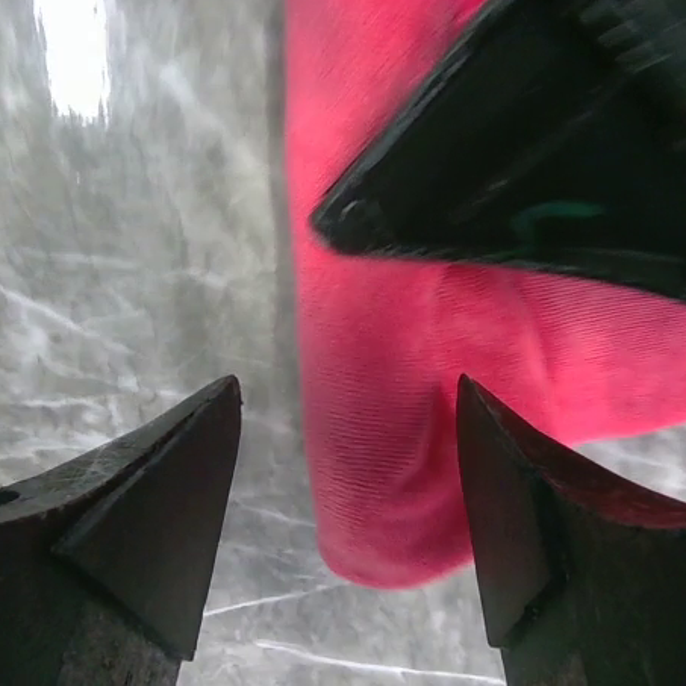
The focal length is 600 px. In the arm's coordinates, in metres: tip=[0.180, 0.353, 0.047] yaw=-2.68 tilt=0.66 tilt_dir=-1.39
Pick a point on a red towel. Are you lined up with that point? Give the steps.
Red towel: pixel (400, 474)
Spot straight below the gripper: (344, 391)
Gap right in the image ≈ 0.012 m
Gap up in the image ≈ -0.021 m
Image right, in the arm's axes = (cos(yaw), sin(yaw)) = (cos(-2.68), sin(-2.68)) = (-0.895, -0.445)
Image up, in the arm's axes = (-sin(yaw), cos(yaw)) = (0.445, -0.895)
Move = gap right * image right + gap up * image up = 0.012 * (-0.895, -0.445) + (-0.021) * (0.445, -0.895) = (-0.020, 0.013) m
Goal = tip + move = (0.180, 0.353) + (-0.020, 0.013) = (0.160, 0.366) m
Length of the move = sqrt((-0.020)^2 + 0.013^2) = 0.024 m
Lined up (within 0.02 m)? 0.024 >= 0.02, so no
